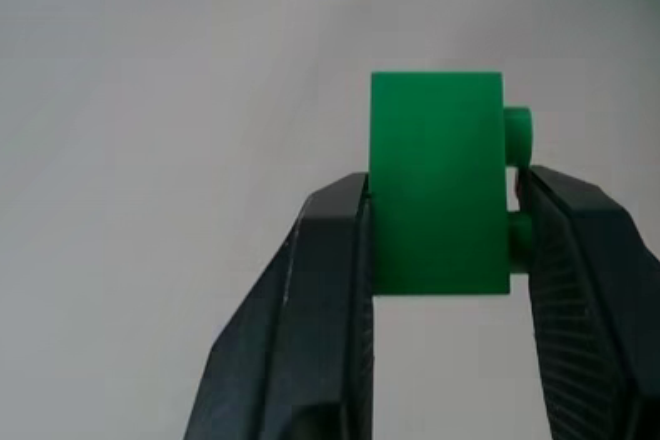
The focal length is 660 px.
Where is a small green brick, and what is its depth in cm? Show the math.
Location: (437, 177)
Opposite edges: (449, 72), (449, 295)
Size in pixels = 295 − 72 = 223 px
Real size ≈ 3.1 cm
Distance = focal length × real size / size in pixels = 660 × 3.1 / 223 = 9.2 cm
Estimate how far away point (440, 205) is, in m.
0.091
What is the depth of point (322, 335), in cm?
6.4
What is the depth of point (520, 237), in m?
0.091
